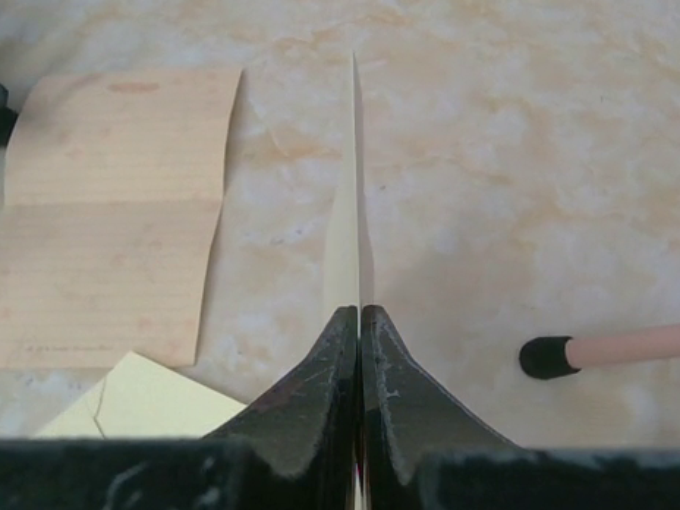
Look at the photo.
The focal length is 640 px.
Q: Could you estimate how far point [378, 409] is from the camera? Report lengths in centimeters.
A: 8.8 cm
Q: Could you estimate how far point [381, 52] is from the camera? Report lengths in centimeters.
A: 42.0 cm
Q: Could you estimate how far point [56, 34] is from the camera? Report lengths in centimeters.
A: 47.3 cm
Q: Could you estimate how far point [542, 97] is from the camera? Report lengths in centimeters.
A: 38.4 cm
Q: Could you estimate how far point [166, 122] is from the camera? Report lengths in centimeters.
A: 41.4 cm
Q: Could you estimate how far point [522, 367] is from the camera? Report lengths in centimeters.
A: 29.8 cm
